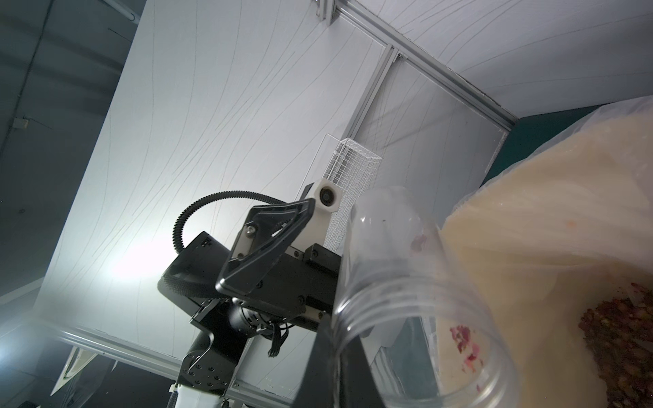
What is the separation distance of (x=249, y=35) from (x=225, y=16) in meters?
0.065

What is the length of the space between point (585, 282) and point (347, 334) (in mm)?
365

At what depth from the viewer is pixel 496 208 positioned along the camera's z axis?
26.6 centimetres

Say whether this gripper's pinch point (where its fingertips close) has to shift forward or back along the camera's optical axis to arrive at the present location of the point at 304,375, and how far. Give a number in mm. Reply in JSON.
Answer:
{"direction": "back", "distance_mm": 28}

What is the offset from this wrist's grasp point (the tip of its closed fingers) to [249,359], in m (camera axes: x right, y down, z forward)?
(-0.262, 0.411, 0.607)

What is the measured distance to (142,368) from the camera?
63.1 centimetres

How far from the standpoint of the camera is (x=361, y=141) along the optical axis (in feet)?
2.018

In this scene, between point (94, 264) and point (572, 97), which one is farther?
point (94, 264)

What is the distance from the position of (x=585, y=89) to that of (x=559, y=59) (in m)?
0.093

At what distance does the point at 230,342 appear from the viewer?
252 millimetres

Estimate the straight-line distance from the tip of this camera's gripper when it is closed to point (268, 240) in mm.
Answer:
86

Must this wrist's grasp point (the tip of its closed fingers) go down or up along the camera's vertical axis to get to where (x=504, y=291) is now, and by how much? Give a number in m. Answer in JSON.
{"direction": "down", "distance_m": 0.047}

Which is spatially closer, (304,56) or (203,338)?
(203,338)

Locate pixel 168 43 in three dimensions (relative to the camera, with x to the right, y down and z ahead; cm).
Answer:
(-39.6, -34.4, 54.3)

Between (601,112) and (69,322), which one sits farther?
(69,322)

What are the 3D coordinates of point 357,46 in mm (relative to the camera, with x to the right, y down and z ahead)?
(58, -365, 588)

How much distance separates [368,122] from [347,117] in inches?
2.26

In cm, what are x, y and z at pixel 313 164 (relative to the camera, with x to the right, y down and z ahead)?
(-5.7, -8.5, 61.8)

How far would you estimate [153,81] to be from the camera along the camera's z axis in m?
0.552

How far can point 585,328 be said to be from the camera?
11.34 inches

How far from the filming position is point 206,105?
0.572 meters

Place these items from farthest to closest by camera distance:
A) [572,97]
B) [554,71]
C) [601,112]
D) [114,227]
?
1. [114,227]
2. [572,97]
3. [554,71]
4. [601,112]

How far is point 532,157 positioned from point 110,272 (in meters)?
0.899

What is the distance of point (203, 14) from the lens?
21.28 inches

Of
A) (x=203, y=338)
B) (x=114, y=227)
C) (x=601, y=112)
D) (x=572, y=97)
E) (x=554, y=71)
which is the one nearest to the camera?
(x=601, y=112)

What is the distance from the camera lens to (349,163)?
598 millimetres

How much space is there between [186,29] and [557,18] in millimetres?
745
